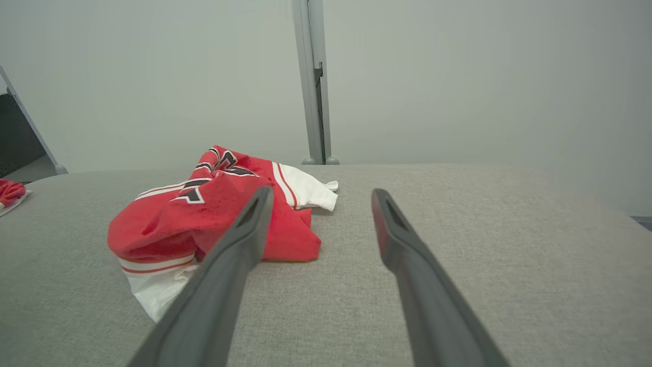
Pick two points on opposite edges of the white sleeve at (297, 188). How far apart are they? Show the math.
True size ≈ 7.7 cm
Edges: (277, 182), (335, 201)
Size in the image = √((335 − 277)² + (201 − 182)²) = 61 px
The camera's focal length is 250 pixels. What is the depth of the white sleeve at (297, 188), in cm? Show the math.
Depth = focal length × true size ÷ size in the image = 250 × 7.7 ÷ 61 = 31.6 cm
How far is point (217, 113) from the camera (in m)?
0.701
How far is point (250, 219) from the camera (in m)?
0.087
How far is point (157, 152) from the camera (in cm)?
79.5
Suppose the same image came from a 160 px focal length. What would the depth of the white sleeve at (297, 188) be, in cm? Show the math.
Depth = focal length × true size ÷ size in the image = 160 × 7.7 ÷ 61 = 20.2 cm
